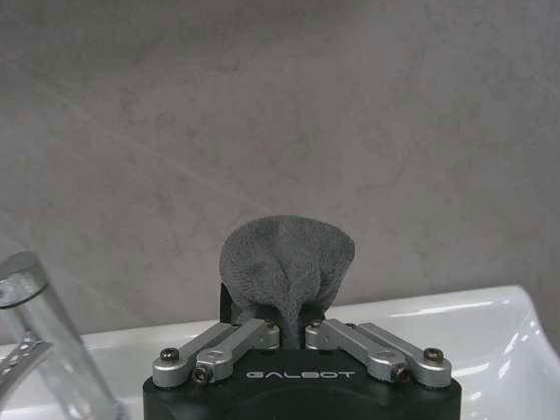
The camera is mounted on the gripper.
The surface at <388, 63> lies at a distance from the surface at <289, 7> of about 8 cm.
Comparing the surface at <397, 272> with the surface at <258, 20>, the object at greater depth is the surface at <397, 272>.
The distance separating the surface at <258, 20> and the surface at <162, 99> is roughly 9 cm.
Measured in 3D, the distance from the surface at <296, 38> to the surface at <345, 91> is 5 cm.
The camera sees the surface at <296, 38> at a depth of 28 cm.
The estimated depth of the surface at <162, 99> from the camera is 30 cm.
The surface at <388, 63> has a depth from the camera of 28 cm.
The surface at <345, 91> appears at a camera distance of 29 cm.
